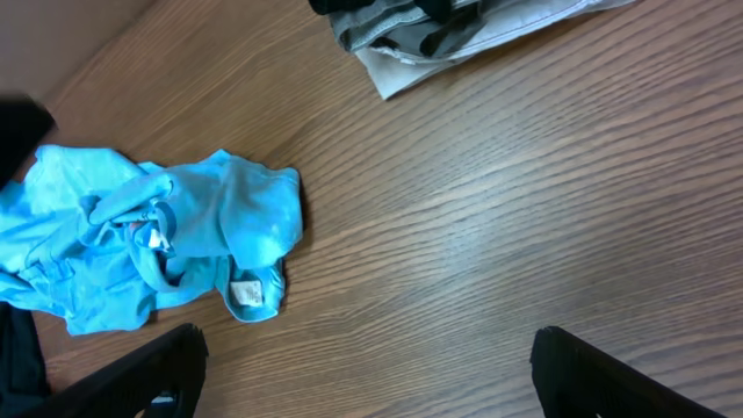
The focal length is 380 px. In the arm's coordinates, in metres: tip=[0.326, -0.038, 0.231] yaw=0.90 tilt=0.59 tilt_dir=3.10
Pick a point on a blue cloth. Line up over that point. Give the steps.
Blue cloth: pixel (128, 236)
Going straight down, the gripper lands at: (473, 258)
Gap right in the image: about -0.371 m
Gap up in the image: about 0.014 m
Image right, in the arm's axes = (cos(yaw), sin(yaw)) = (cos(0.90), sin(0.90)) = (0.622, 0.783)
Image up, in the arm's axes = (-sin(yaw), cos(yaw)) = (-0.783, 0.622)
Move = gap right * image right + gap up * image up = -0.371 * (0.622, 0.783) + 0.014 * (-0.783, 0.622) = (-0.242, -0.282) m
New position = tip + move = (0.326, -0.038) + (-0.242, -0.282) = (0.084, -0.320) m
Distance to move = sqrt((-0.242)^2 + (-0.282)^2) = 0.372 m
Lined up before the move (within 0.02 m)? 0.372 >= 0.02, so no
